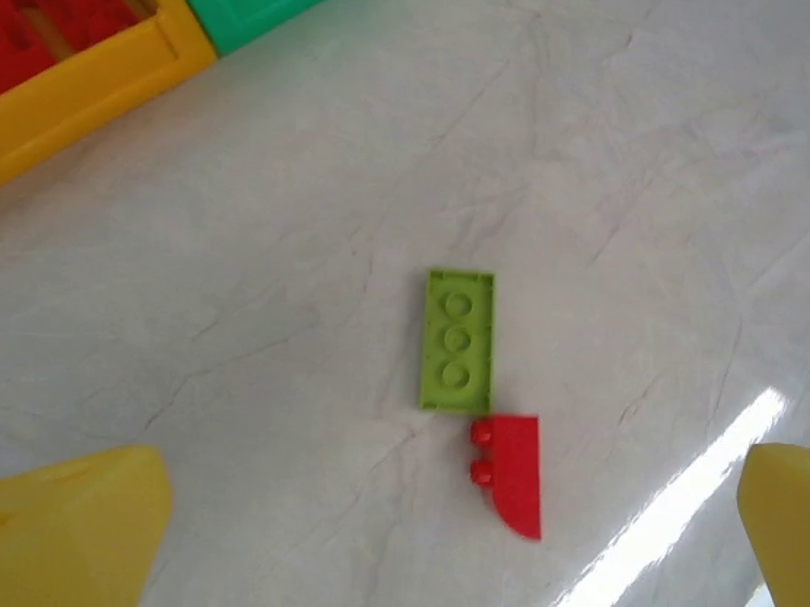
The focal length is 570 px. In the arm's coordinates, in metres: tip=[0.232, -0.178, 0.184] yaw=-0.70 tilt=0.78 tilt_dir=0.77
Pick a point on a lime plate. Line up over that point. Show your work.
Lime plate: pixel (459, 339)
Where the gripper would land: (414, 460)
Error right in the picture ≈ 0.019 m
Error up in the picture ≈ 0.052 m
Picture right, in the arm's axes = (cos(yaw), sin(yaw)) = (cos(-0.70), sin(-0.70)) = (0.765, -0.644)
Picture up, in the arm's axes = (-sin(yaw), cos(yaw)) = (0.644, 0.765)
Move = error right × picture right + error up × picture up = 0.019 × (0.765, -0.644) + 0.052 × (0.644, 0.765) = (0.048, 0.028) m
Goal = tip + move = (0.232, -0.178) + (0.048, 0.028) = (0.280, -0.150) m
Length of the move = √(0.048² + 0.028²) = 0.056 m
Lined up already (within 0.02 m)? 0.056 ≥ 0.02, so no
